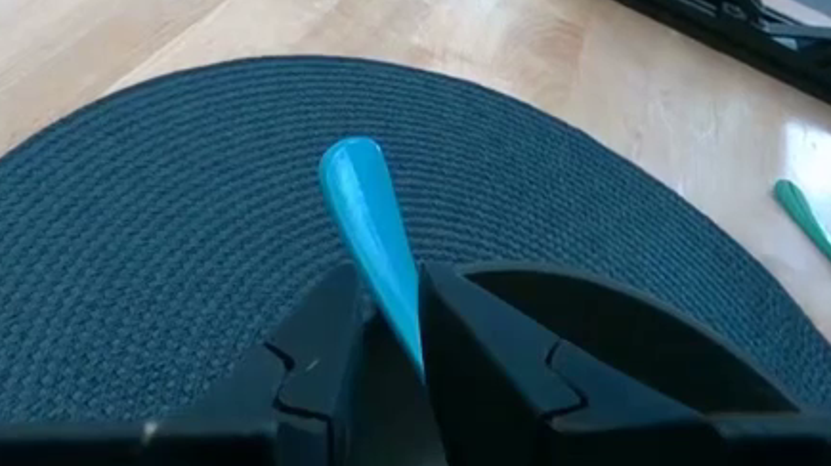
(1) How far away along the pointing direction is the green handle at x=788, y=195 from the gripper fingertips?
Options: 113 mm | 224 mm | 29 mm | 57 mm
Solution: 224 mm
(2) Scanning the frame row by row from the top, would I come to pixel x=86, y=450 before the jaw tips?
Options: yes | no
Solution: no
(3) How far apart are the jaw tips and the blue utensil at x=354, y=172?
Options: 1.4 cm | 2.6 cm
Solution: 2.6 cm
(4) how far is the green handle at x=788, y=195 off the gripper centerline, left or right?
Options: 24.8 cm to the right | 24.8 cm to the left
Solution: 24.8 cm to the right
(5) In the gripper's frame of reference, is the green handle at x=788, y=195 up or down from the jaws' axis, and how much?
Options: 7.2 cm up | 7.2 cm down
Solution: 7.2 cm down
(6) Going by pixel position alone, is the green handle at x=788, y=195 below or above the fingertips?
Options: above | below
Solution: above
